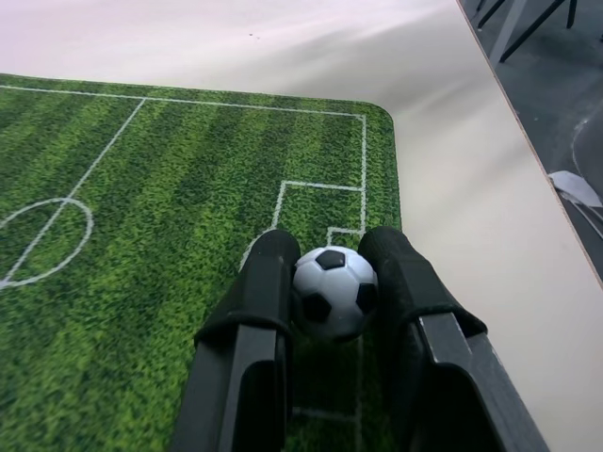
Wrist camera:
Quick one: depth of point (551, 276)? (in centimetres) Round it. Spell it out.
Answer:
eleven centimetres
Quick one: depth of point (76, 291)? (in centimetres) Round it. Spell it out.
Answer:
ten centimetres
Quick one: depth of point (422, 114)? (in centimetres) Round it. Spell it out.
Answer:
seventeen centimetres
Quick one: depth of point (348, 22)? (in centimetres) Round it. Spell it out.
Answer:
twenty-five centimetres
